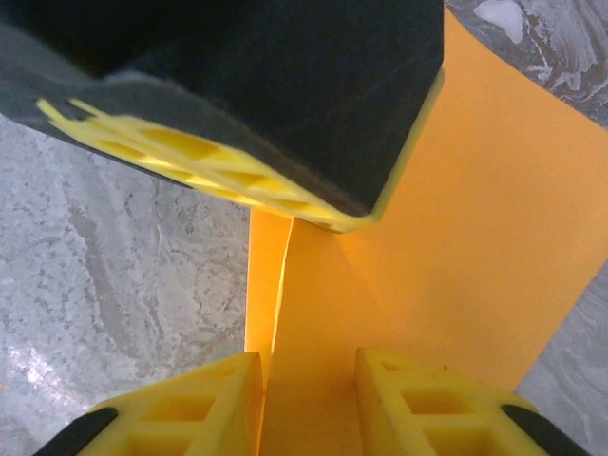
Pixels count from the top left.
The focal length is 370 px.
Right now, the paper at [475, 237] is 2.5 in from the gripper tips.
